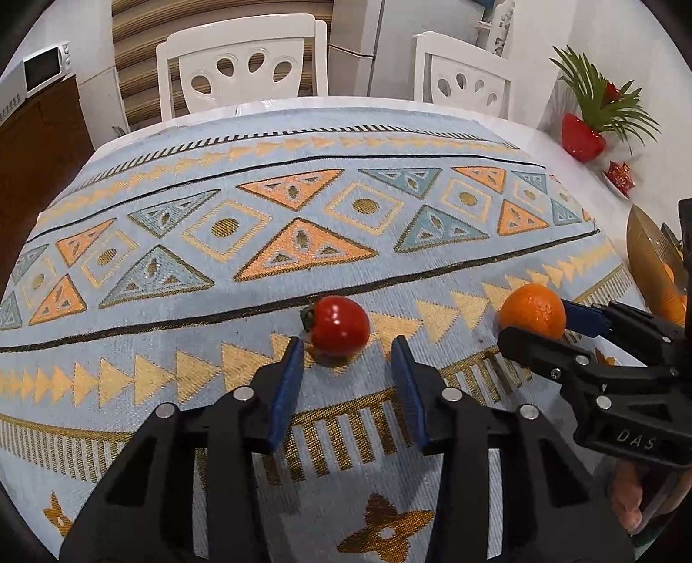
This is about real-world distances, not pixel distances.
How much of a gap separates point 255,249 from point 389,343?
0.096m

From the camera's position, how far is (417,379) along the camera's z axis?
0.292 feet

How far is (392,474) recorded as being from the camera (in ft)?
0.314

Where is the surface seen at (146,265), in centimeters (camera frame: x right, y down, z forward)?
(-13.0, -1.0, 14.0)

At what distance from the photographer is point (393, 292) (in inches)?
5.98

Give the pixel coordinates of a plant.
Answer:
(583, 138)

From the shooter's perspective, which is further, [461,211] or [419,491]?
[461,211]

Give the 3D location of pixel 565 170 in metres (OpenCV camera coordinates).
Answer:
(0.455, -0.227, 0.381)

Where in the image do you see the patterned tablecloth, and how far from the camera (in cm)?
[302, 207], 18.1 cm

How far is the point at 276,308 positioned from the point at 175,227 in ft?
0.331

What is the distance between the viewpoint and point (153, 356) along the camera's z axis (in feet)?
0.363

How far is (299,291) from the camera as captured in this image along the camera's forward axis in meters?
0.145

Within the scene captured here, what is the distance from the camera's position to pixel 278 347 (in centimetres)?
12.6

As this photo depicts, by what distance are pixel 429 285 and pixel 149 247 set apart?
0.188 m

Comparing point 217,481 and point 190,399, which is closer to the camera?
point 217,481

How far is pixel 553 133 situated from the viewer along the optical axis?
56.3 centimetres

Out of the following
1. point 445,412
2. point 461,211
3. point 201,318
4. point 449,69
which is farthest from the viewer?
point 449,69

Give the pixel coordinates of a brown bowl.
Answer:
[650, 264]

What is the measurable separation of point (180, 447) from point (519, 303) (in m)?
0.162

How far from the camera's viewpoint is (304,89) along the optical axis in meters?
1.309

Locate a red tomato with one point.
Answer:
(339, 325)
